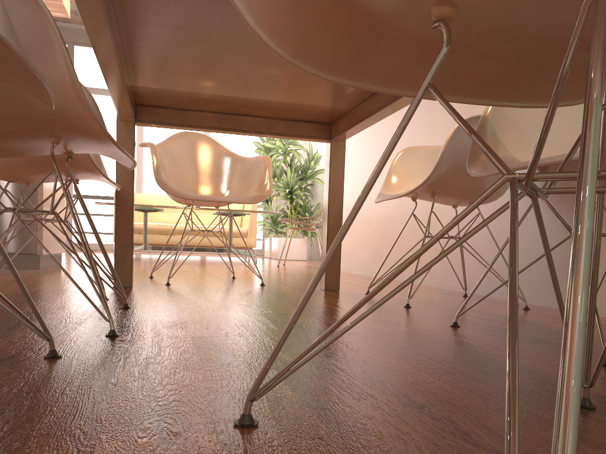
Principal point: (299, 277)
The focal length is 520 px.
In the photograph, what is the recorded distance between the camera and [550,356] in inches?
42.9

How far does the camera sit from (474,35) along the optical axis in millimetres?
541

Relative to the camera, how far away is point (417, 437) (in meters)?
0.59

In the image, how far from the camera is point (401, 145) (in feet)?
11.4

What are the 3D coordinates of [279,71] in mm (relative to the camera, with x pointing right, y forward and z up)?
(-64, 1726, 683)

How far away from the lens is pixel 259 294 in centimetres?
219

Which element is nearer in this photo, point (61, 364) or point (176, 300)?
point (61, 364)

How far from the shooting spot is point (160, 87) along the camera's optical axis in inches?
77.3

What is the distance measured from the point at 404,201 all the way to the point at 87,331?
2613mm

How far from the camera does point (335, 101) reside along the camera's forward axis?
2.06 meters

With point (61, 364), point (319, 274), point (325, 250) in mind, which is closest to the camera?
point (319, 274)

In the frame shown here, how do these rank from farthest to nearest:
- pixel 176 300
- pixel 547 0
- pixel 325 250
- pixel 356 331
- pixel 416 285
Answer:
pixel 416 285, pixel 325 250, pixel 176 300, pixel 356 331, pixel 547 0

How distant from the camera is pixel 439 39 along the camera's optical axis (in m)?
0.56

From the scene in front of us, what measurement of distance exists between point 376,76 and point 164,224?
6211 mm

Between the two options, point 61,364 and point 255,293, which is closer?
point 61,364

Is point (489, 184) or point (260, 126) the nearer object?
point (489, 184)

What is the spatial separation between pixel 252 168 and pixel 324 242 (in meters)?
0.70

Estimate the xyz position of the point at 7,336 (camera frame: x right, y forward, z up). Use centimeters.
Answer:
(-61, 108, -12)

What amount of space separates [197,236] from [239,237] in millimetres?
531

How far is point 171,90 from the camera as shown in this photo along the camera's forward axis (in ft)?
6.56

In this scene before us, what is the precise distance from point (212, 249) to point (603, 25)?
5.71 m

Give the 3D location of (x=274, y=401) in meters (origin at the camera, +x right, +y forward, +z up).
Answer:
(-0.03, 0.71, -0.17)

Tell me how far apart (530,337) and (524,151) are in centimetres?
54
